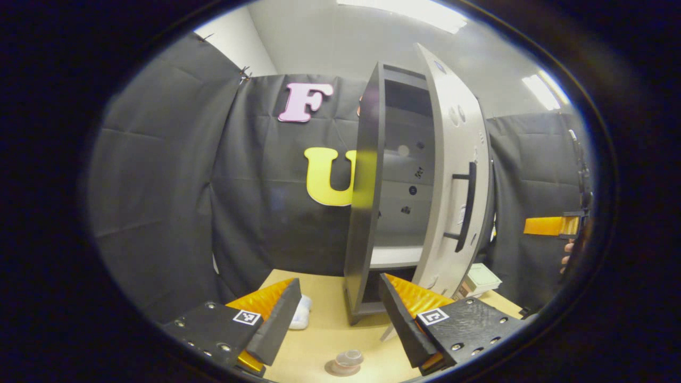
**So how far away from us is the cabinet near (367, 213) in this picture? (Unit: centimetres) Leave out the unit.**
41.3

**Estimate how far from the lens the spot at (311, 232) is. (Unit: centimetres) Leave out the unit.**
81.9

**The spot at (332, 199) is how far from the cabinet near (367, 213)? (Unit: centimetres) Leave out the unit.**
41.1

